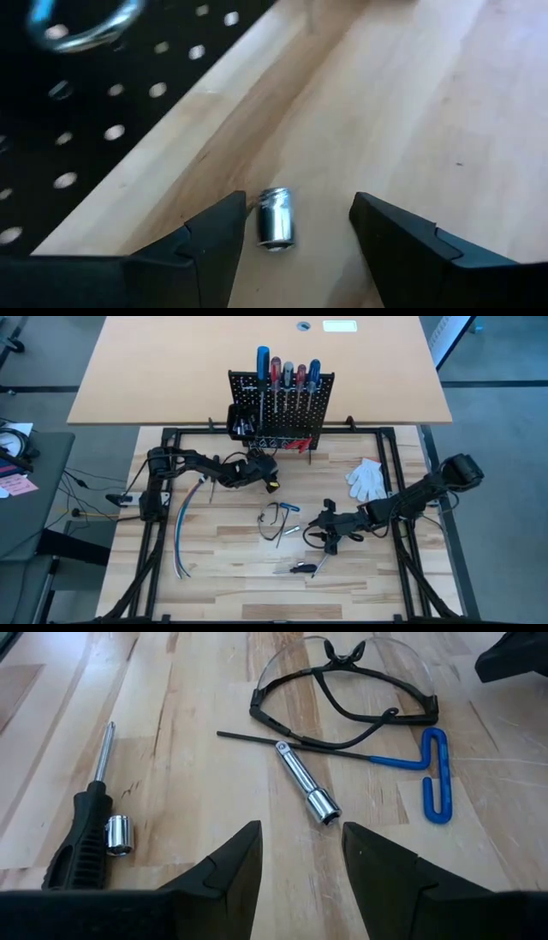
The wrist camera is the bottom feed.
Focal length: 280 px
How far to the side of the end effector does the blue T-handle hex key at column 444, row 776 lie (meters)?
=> right by 0.103 meters
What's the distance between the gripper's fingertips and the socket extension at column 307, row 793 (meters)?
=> 0.075 meters
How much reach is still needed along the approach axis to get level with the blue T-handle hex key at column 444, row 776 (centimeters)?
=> 8.2 centimeters
